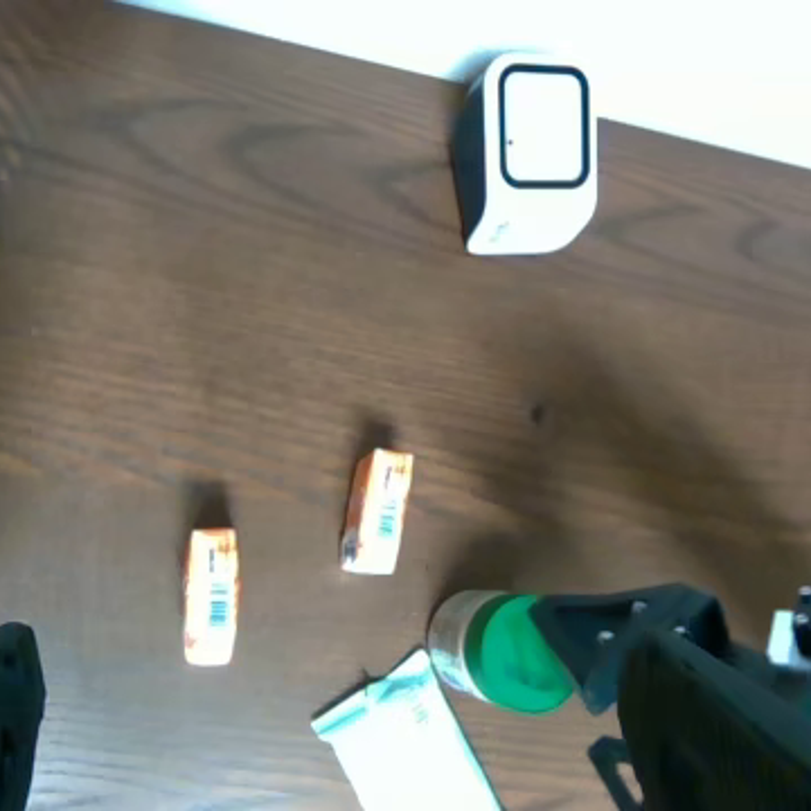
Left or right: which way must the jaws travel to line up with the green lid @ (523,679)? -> Looks like right.
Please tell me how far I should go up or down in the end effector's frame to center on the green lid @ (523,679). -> The gripper should go 23.6 centimeters down.
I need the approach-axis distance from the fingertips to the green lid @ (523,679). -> 22.0 centimeters ahead.
